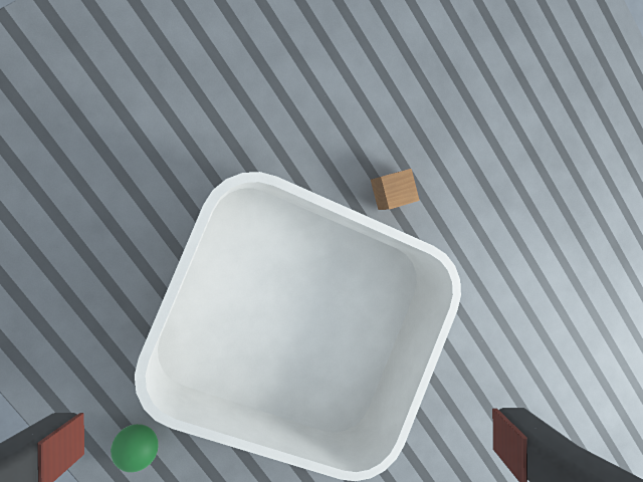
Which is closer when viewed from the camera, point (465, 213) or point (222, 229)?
point (222, 229)

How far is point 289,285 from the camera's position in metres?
0.464

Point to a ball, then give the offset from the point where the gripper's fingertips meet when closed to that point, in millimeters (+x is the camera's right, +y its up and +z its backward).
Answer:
[134, 448], offset (-152, -128, -281)

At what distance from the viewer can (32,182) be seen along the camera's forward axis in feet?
1.357

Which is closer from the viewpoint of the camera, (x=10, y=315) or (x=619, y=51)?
(x=10, y=315)

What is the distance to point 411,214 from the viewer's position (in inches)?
19.35

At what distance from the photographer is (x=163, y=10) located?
0.430 meters

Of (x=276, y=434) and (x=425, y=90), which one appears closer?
(x=276, y=434)

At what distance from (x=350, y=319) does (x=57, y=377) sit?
0.903 ft

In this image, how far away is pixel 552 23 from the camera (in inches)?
20.35

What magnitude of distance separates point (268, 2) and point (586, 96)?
14.28 inches

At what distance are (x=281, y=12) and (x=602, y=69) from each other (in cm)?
36.5

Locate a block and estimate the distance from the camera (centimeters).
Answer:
[395,190], 45.3 centimeters

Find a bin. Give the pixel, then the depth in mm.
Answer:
[297,329], 468 mm

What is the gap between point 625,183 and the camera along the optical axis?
54.7 cm

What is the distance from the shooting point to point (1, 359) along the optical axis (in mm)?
415

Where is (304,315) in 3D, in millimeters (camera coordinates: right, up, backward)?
(-16, -74, -469)

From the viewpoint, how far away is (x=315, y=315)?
0.471 m

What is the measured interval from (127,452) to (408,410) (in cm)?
24.5

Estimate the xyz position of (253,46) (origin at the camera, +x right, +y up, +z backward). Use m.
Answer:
(-0.064, 0.185, -0.449)
